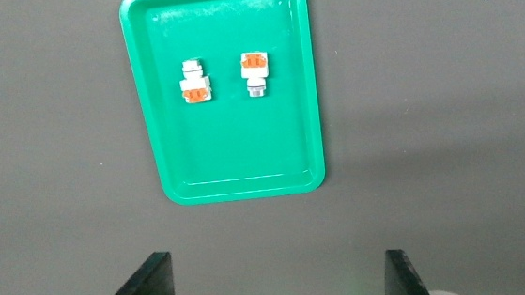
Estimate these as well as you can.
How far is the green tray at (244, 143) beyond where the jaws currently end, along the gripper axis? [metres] 0.430
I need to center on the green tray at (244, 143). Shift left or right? left
